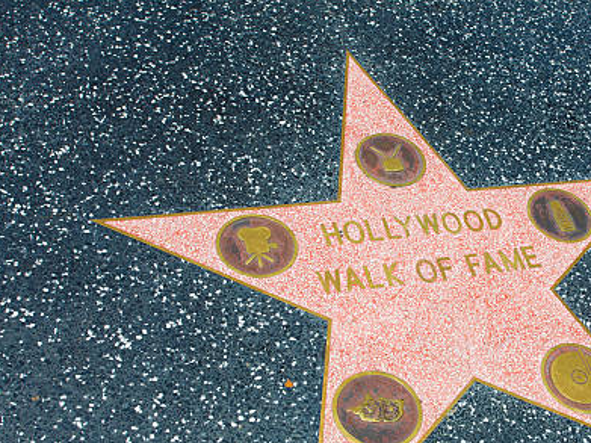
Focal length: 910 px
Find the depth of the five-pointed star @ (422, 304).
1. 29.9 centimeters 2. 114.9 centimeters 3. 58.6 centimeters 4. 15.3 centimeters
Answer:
2
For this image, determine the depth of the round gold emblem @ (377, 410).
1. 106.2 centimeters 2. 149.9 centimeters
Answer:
1
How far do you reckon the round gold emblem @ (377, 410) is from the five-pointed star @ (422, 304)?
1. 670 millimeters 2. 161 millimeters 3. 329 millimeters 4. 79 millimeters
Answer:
2
